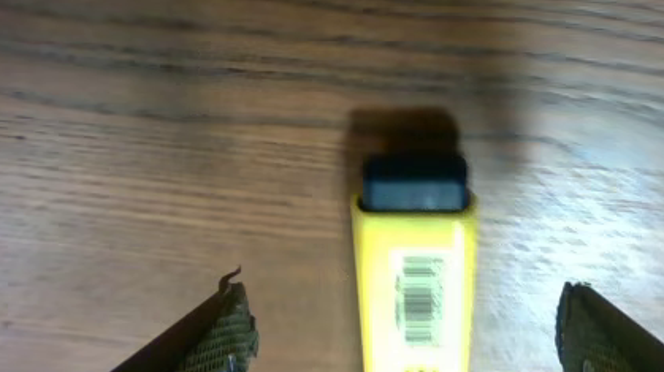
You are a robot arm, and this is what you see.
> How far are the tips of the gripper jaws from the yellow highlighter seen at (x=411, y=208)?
It's 19 mm.
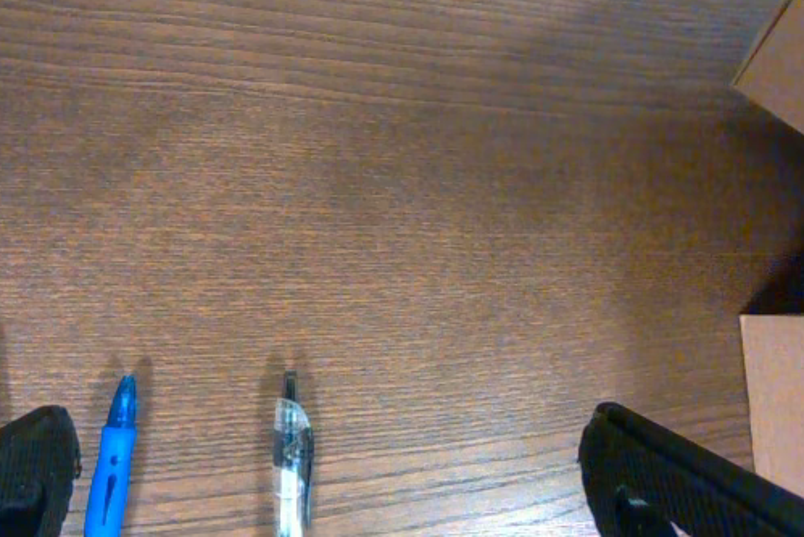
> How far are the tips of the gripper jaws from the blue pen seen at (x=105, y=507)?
It's 118 mm.
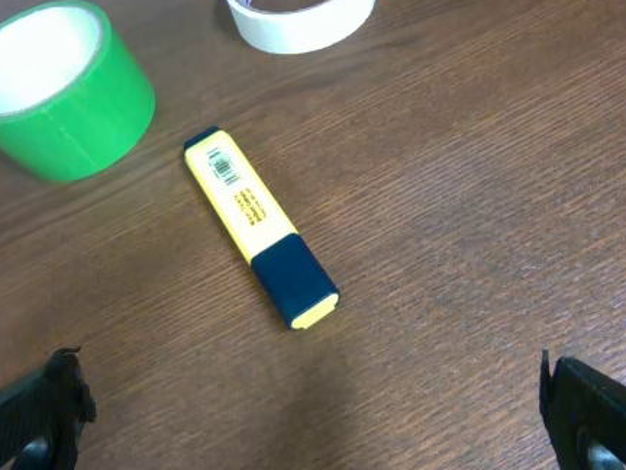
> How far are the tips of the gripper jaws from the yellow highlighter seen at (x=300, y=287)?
It's 92 mm.
